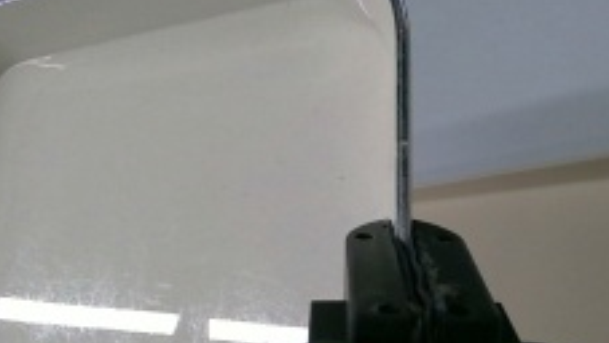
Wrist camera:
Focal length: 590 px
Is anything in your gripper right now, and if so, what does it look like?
Yes, my black fingers seem to be gripping the thin edge of a pale, shiny panel or tray.
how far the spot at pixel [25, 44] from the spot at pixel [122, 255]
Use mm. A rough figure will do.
98
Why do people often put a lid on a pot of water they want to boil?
To trap heat so it boils faster
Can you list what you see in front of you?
I see a pale, glossy surface with rounded corners and a thin edge, black gripper fingers, and plain bluish-grey and tan areas behind them.
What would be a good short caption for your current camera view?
Black gripper at a glossy pale panel's edge
